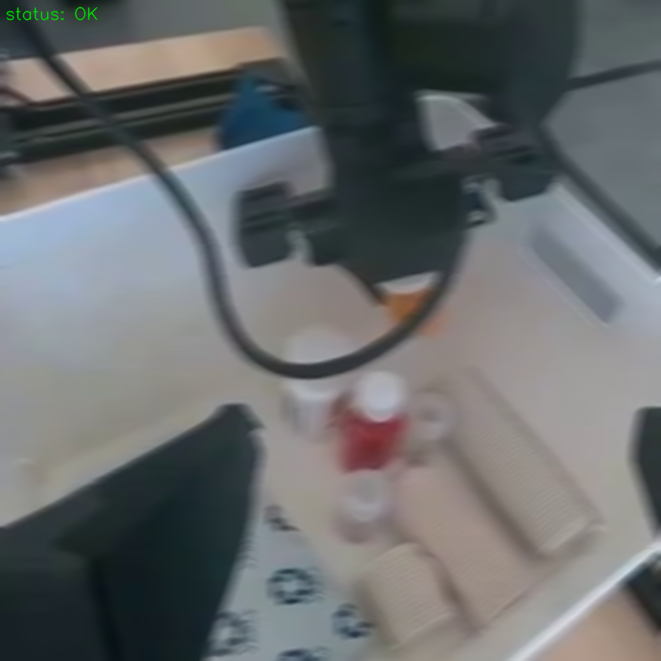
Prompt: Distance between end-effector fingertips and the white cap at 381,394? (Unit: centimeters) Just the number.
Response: 31.7

